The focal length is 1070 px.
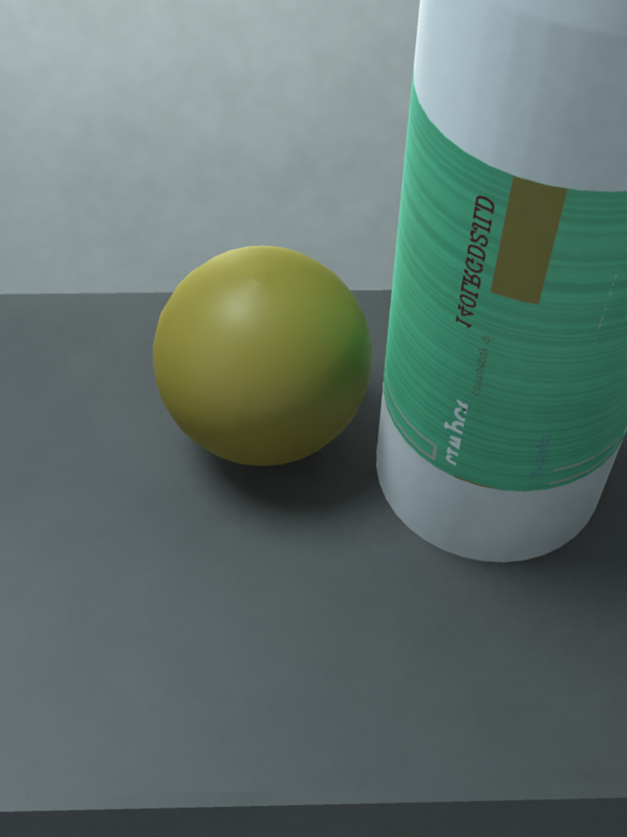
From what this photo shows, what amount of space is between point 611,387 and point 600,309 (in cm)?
3.5

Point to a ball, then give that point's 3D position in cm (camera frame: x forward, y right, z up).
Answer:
(262,355), at (30.9, -1.5, 1.8)

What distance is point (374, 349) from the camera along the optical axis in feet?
1.293

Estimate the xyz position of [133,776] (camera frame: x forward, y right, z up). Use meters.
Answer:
(0.296, -0.050, -0.099)

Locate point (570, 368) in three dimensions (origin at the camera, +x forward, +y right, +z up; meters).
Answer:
(0.265, 0.064, 0.012)

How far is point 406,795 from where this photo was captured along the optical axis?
0.293m

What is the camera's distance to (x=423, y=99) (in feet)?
0.775

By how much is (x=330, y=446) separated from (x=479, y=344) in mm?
111

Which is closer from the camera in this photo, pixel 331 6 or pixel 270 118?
pixel 331 6

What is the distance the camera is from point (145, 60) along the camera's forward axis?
36.80 inches

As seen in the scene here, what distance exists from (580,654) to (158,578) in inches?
5.15

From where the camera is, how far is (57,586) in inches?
13.06

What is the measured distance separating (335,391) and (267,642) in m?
0.078

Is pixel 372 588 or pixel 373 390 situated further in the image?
pixel 373 390

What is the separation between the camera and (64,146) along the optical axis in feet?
3.245

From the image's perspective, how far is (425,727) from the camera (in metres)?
0.305

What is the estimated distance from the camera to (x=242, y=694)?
311mm

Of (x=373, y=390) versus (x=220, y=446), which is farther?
(x=373, y=390)
